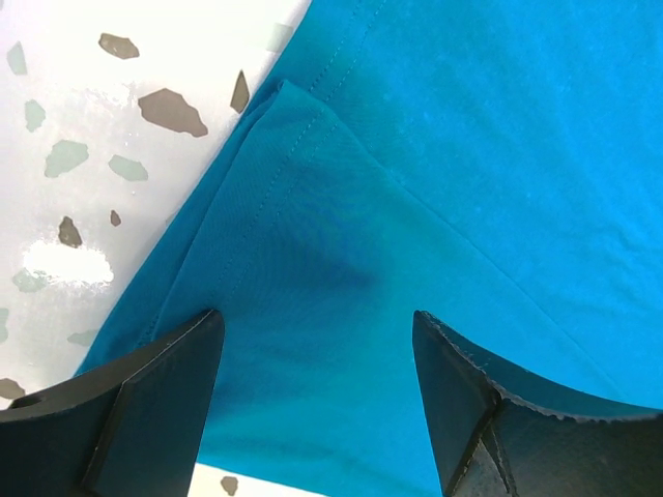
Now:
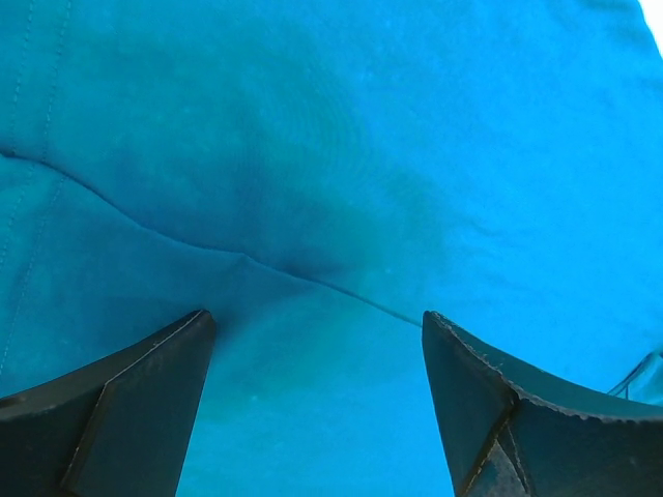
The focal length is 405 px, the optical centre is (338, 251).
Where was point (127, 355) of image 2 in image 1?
on the gripper
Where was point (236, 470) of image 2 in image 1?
out of view
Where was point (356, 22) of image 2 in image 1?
[540, 249]
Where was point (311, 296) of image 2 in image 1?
hidden
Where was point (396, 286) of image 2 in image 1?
hidden
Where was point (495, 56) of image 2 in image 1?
[620, 272]
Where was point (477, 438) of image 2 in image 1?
on the gripper
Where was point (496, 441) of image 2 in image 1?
on the gripper
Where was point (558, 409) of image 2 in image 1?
on the gripper
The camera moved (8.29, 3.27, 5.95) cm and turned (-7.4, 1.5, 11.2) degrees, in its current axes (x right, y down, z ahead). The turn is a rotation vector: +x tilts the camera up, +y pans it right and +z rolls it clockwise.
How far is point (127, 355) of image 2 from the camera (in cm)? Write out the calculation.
Match in image 1: it moves with the camera, so can't triangulate
Depth by eye ≈ 9.8 cm
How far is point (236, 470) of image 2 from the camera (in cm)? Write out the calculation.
Match in image 1: out of view, so can't triangulate
Depth by eye ≈ 18.4 cm
